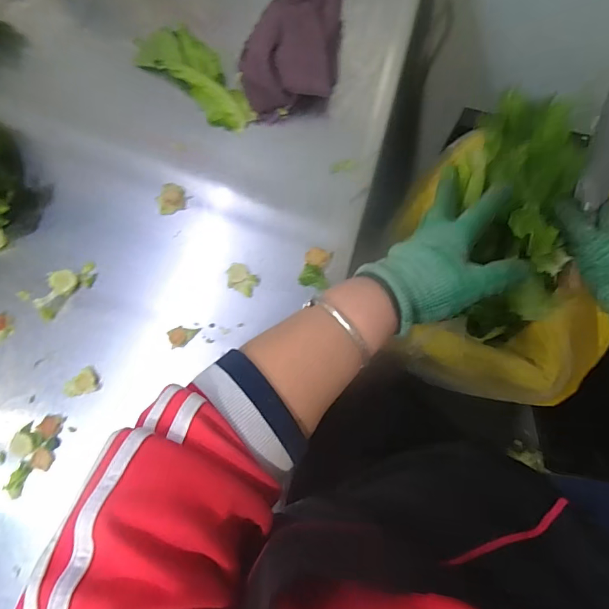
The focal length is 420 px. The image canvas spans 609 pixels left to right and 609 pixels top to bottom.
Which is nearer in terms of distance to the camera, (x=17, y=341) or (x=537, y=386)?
(x=17, y=341)

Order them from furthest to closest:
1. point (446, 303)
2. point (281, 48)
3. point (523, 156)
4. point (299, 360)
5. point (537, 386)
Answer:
point (537, 386), point (281, 48), point (523, 156), point (446, 303), point (299, 360)

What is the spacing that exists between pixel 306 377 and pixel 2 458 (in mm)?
390

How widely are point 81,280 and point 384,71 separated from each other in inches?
16.60

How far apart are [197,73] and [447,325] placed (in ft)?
1.59

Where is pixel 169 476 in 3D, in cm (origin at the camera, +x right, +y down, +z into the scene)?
(-6.2, 7.9, 19.5)

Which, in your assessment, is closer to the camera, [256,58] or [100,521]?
[100,521]

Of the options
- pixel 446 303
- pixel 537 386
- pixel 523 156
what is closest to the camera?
pixel 446 303

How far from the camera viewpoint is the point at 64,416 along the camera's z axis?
44.9cm

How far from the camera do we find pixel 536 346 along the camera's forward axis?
2.064 feet

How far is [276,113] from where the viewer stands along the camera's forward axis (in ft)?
1.60

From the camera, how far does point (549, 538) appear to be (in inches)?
8.66

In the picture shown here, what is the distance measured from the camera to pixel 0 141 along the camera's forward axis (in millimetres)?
478

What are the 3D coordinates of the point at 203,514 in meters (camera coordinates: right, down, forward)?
(-0.047, 0.098, 0.197)

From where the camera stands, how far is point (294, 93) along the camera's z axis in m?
0.46

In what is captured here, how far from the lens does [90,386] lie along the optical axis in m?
0.45

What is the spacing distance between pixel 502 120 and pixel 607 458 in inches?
31.00

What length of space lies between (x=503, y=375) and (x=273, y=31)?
544mm

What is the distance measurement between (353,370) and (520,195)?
204 millimetres

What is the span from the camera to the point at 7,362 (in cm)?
46.3

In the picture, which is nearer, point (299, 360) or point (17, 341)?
point (299, 360)

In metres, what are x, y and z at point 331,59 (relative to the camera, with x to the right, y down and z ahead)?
(0.031, -0.274, 0.468)

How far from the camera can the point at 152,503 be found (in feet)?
0.61
